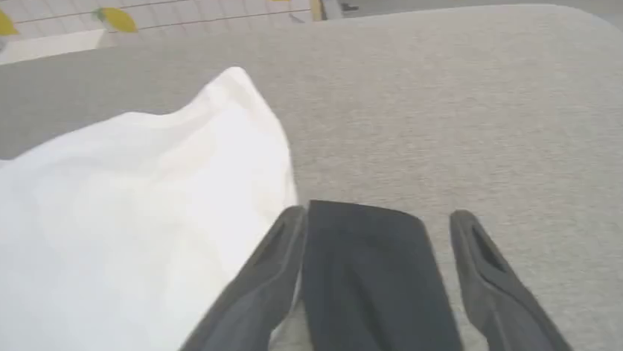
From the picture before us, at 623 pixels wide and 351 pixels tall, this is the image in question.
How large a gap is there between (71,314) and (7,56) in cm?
90.6

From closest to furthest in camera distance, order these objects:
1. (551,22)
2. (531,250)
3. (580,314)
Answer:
(580,314)
(531,250)
(551,22)

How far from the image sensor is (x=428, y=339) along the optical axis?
171mm

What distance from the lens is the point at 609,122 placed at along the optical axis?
255 millimetres

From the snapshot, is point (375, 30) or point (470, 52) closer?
point (470, 52)

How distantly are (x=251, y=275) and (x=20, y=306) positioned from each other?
19.0 centimetres

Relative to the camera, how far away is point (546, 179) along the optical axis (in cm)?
22.0

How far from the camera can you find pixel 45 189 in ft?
0.787

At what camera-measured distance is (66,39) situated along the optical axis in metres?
0.866

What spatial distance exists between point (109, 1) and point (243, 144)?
0.767 metres

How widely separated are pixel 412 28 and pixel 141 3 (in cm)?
69.5

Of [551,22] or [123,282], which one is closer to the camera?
[123,282]

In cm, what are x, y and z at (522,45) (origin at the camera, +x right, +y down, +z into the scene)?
(19.7, -12.3, 32.1)

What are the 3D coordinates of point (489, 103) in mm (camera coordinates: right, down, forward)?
(136, -55, 266)

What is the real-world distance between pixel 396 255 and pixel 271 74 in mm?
195

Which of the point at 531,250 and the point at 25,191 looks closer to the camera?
the point at 531,250

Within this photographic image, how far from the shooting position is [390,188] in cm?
22.5

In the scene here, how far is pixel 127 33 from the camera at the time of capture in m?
0.874

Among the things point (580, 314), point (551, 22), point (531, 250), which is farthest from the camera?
point (551, 22)

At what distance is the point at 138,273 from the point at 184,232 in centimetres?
3.1

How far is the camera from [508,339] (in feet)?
0.208

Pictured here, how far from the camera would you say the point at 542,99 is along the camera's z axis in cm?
26.9

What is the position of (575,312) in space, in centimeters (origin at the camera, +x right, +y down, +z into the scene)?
(13.8, 7.2, 17.1)
